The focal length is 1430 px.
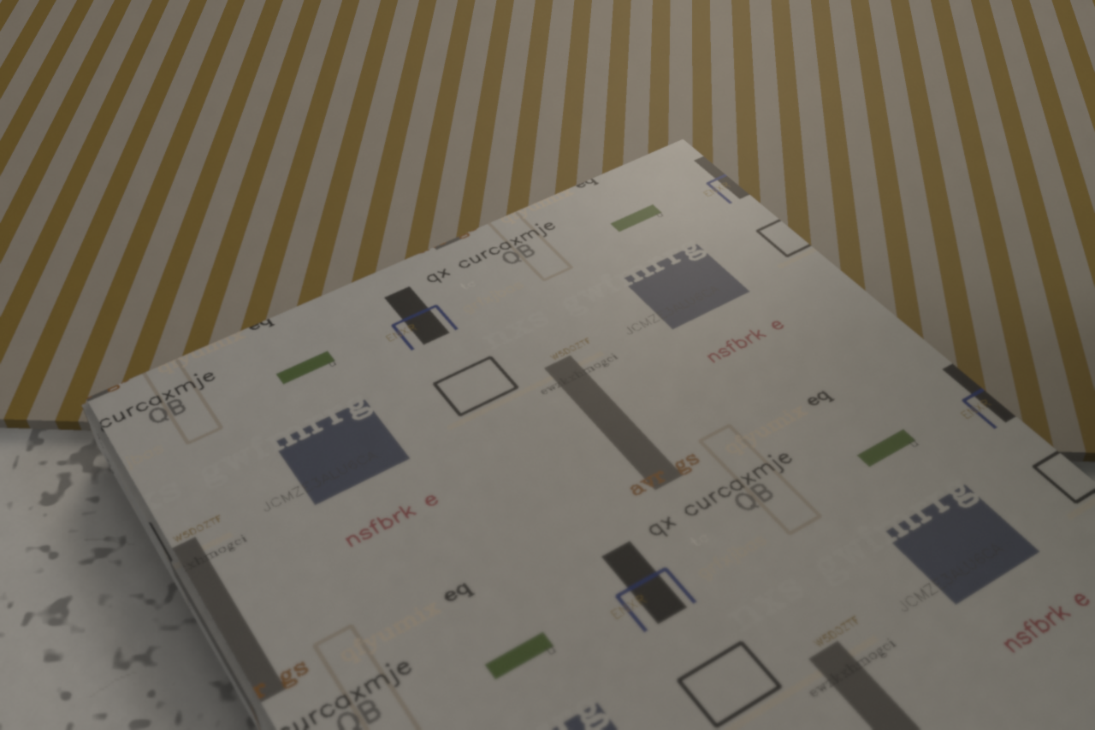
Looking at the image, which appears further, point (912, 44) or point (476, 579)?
point (912, 44)

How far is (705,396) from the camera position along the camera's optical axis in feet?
0.730

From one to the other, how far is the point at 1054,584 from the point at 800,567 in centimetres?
3.4

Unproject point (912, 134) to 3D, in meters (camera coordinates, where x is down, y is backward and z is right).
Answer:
(-0.046, -0.285, 0.073)

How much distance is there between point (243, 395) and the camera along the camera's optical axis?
226 millimetres

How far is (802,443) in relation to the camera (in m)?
0.215

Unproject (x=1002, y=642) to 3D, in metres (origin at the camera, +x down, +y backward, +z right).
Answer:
(0.037, -0.190, 0.060)

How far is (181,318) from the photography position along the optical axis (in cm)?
25.4

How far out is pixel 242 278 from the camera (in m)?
0.261

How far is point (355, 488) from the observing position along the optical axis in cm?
21.2

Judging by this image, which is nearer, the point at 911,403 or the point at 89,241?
the point at 911,403

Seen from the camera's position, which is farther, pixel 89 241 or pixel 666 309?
pixel 89 241

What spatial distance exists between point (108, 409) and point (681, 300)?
0.308 ft

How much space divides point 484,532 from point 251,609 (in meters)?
0.034

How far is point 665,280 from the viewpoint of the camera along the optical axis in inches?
9.50

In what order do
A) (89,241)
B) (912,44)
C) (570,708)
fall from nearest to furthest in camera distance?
1. (570,708)
2. (89,241)
3. (912,44)

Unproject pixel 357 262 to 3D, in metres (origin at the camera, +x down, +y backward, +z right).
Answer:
(-0.019, -0.263, -0.035)

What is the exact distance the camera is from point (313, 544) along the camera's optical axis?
0.672 ft

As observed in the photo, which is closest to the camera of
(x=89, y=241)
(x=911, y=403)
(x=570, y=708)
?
(x=570, y=708)

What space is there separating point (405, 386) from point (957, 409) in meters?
0.086

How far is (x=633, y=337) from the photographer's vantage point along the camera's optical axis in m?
0.232

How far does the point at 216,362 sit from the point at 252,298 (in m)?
0.029

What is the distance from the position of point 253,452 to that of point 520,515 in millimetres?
43
